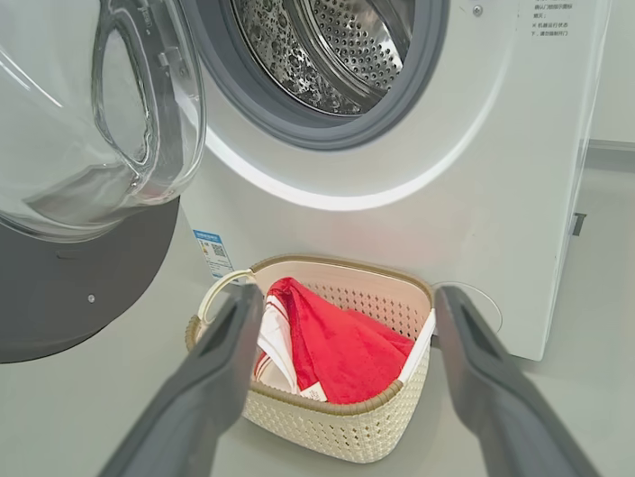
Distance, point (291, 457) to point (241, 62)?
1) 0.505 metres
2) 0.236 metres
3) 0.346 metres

1

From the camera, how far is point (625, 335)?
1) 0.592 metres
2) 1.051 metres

1

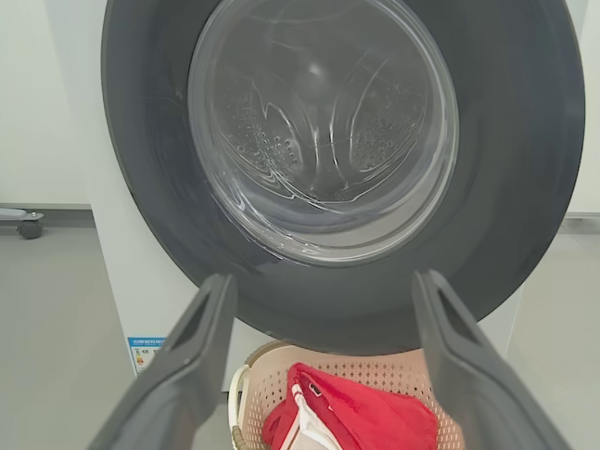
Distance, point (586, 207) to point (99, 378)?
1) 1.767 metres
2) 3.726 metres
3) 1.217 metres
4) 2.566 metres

3

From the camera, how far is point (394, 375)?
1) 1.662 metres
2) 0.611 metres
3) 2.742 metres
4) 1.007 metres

2

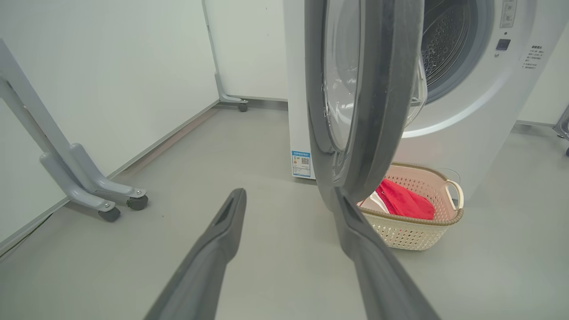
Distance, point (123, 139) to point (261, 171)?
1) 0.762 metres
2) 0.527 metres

2

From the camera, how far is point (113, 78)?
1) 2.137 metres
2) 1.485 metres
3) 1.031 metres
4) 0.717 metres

4

